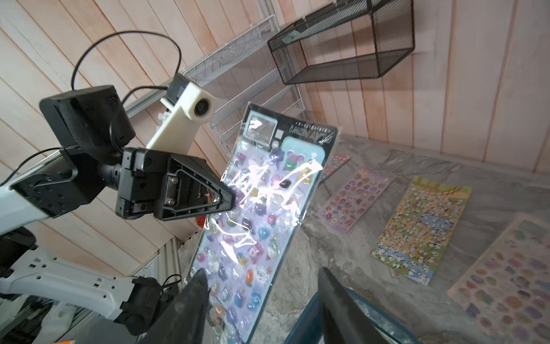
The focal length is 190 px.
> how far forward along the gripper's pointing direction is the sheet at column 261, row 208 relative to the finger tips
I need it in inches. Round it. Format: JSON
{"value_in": 3}
